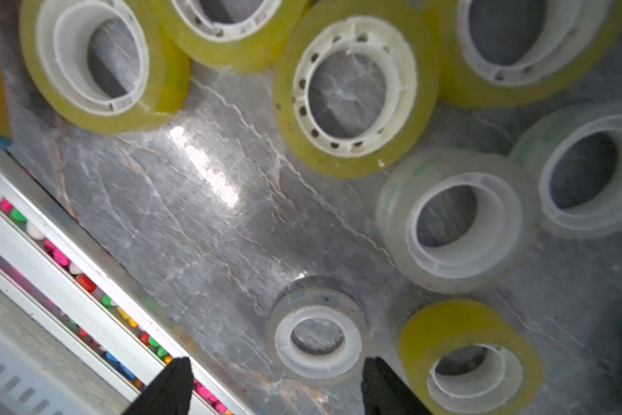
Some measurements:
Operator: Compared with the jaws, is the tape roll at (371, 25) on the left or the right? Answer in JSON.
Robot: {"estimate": "right"}
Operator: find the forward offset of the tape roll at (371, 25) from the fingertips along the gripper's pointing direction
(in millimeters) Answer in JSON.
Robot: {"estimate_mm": 27}
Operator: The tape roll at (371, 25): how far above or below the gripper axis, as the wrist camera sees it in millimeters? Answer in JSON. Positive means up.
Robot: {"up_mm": 101}
